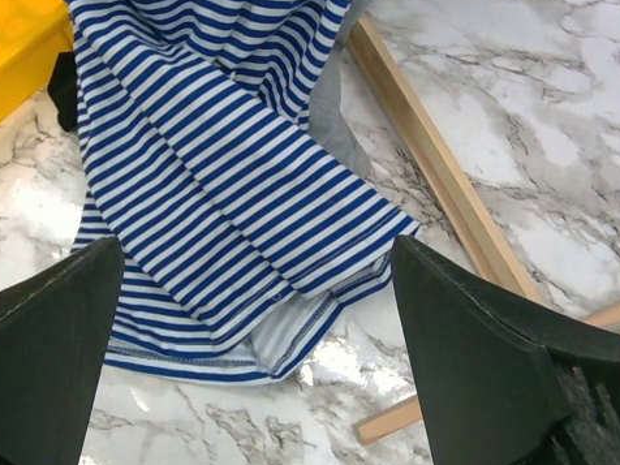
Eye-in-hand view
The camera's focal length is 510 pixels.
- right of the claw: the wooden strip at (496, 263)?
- yes
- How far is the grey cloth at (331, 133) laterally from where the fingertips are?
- right: 5.0 cm
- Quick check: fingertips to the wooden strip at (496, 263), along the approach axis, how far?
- 9.9 cm
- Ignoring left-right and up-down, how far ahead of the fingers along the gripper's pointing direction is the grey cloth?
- 19.5 cm
